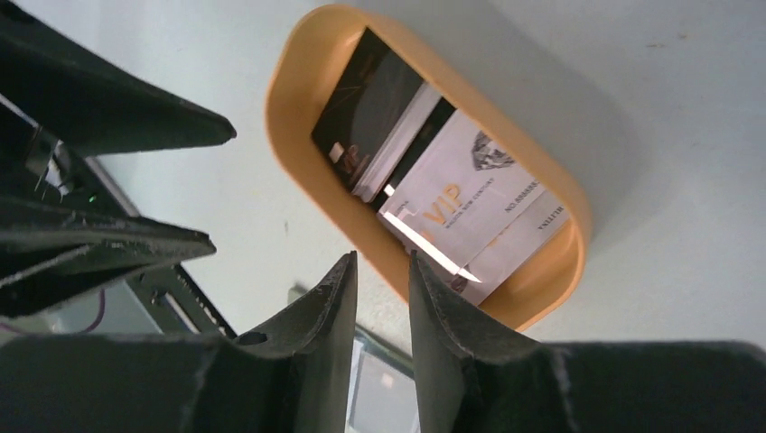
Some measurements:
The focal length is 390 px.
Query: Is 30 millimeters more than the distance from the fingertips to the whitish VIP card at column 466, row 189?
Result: No
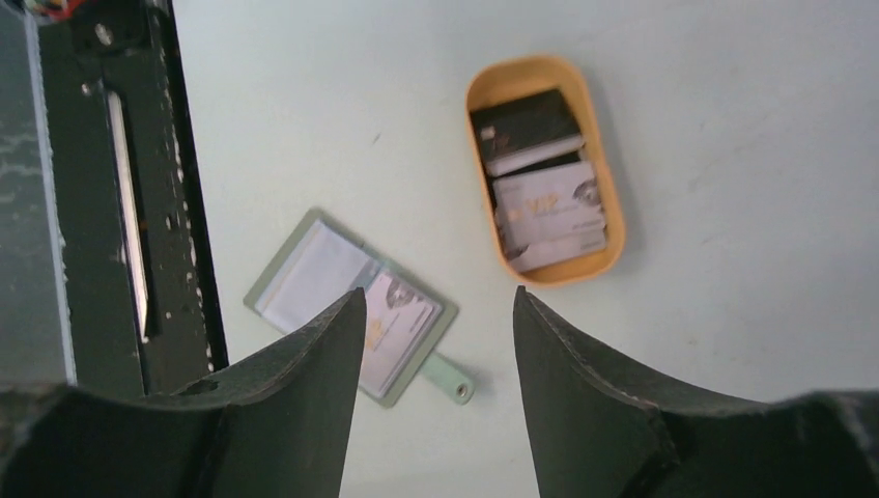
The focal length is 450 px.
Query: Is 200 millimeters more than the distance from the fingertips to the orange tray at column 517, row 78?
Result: No
